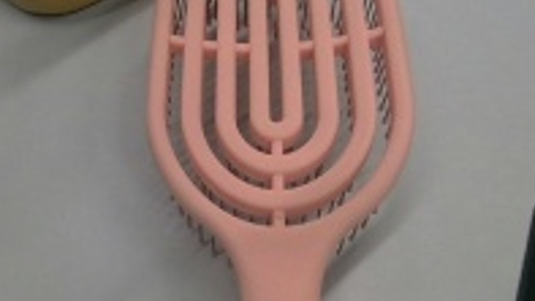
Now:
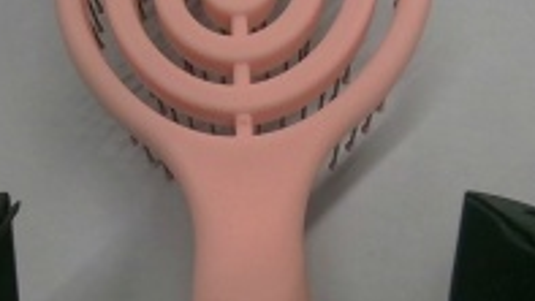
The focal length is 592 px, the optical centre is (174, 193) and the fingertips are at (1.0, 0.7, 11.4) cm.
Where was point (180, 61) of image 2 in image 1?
[233, 169]
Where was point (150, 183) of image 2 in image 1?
[200, 257]
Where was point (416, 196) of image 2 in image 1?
[402, 277]
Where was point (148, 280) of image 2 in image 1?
out of view
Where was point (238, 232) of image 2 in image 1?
[273, 297]
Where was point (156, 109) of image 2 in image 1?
[215, 203]
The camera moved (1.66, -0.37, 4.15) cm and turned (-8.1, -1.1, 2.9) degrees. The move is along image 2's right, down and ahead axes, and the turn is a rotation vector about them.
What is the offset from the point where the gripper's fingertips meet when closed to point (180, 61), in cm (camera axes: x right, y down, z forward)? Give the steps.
In image 1: (233, 169)
Lens distortion: small
With the camera's turn undone = (233, 169) rotated by (8.1, 1.1, -2.9) degrees = (242, 81)
Disparity in x = 242 − 180 = 62 px
Pixels from centre = 242 − 174 = 68 px
Depth = (focal length × move right − pixels from centre × move ahead) / disparity = (592 × 1.66 − 68 × 4.15) / 62 = (982.72 − 282.2) / 62 = 700.52 / 62 = 11.3 cm
Right of the camera = (x − centre x) × depth / focal length = (180 − 174) × 11.3 / 592 = 0.1 cm
Down from the camera = (y − centre y) × depth / focal length = (61 − 193) × 11.3 / 592 = -2.5 cm
From the fingertips = (right, down, depth) − fingertips = (0.1, -2.5, 11.3) − (1.0, 0.7, 11.4) = (-0.9, -3.2, -0.1) cm
Between the fingers? no
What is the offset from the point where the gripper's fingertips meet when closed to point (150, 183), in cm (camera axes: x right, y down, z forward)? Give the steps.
In image 1: (200, 257)
Lens distortion: small
With the camera's turn undone = (200, 257) rotated by (8.1, 1.1, -2.9) degrees = (212, 171)
Disparity in x = 212 − 150 = 62 px
Pixels from centre = 212 − 174 = 38 px
Depth = (focal length × move right − pixels from centre × move ahead) / disparity = (592 × 1.66 − 38 × 4.15) / 62 = (982.72 − 157.7) / 62 = 825.02 / 62 = 13.3 cm
Right of the camera = (x − centre x) × depth / focal length = (150 − 174) × 13.3 / 592 = -0.5 cm
Down from the camera = (y − centre y) × depth / focal length = (183 − 193) × 13.3 / 592 = -0.2 cm
From the fingertips = (right, down, depth) − fingertips = (-0.5, -0.2, 13.3) − (1.0, 0.7, 11.4) = (-1.5, -0.9, 1.9) cm
Between the fingers? no
